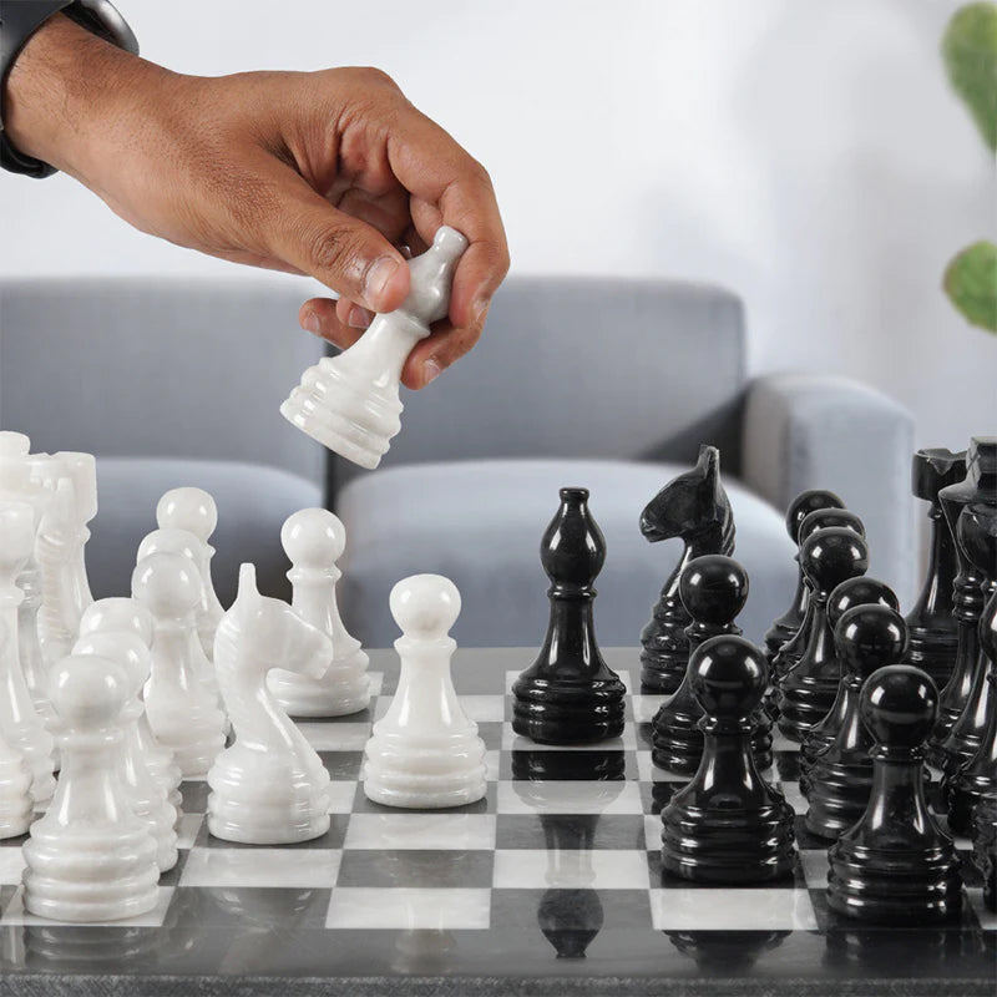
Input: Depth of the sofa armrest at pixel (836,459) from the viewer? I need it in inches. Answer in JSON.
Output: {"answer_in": 143.2}
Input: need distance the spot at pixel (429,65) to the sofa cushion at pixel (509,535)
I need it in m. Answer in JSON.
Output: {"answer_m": 1.281}
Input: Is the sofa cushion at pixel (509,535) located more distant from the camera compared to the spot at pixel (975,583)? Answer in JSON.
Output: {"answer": true}
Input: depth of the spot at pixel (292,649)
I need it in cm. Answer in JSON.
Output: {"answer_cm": 160.1}
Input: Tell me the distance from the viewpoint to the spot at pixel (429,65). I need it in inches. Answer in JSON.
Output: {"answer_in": 167.8}
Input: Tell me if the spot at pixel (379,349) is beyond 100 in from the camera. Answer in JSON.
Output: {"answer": false}
